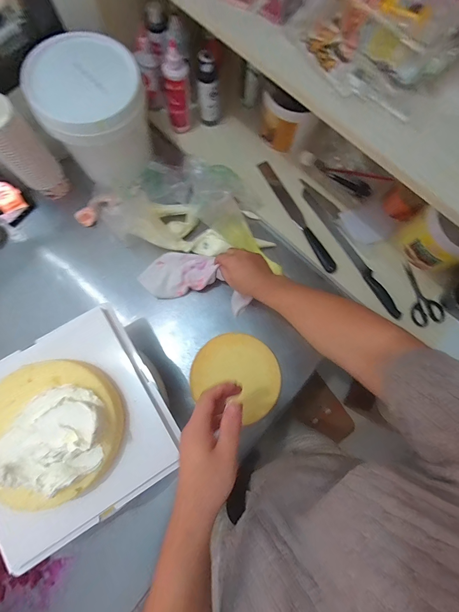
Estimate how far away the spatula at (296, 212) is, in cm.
65.5
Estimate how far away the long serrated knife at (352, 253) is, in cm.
63.4
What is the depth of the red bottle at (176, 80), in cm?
60.6
